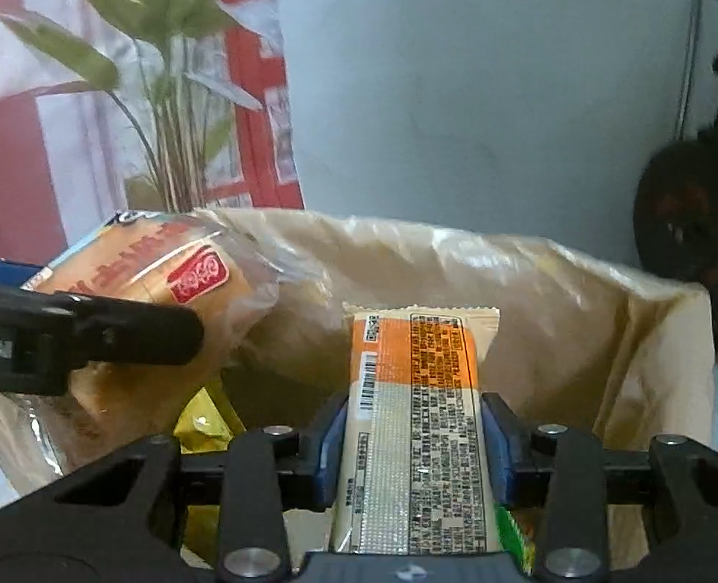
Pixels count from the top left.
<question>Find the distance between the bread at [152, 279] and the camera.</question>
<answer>6.7 inches.</answer>
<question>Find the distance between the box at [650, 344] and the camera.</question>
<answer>8.2 inches.</answer>
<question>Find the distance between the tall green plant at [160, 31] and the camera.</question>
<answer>21.9 inches.</answer>
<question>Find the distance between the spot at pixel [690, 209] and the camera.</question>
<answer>43.0 inches.</answer>
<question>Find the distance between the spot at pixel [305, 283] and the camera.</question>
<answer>12.2 inches.</answer>
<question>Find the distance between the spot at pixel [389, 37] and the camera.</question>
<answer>40.3 inches.</answer>
